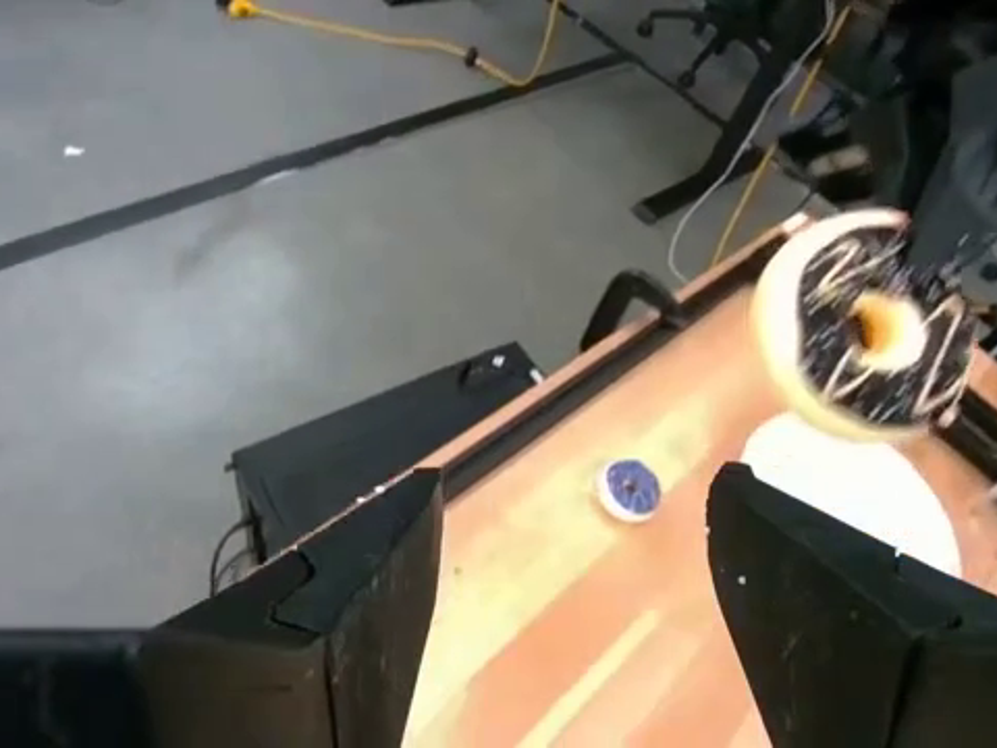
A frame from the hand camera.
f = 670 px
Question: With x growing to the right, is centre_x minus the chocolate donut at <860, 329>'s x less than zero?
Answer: yes

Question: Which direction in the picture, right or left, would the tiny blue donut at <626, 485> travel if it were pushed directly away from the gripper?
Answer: right

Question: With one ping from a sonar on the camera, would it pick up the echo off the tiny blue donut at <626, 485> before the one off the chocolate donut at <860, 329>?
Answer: no

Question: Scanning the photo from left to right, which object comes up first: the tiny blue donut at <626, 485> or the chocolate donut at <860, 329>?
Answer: the tiny blue donut

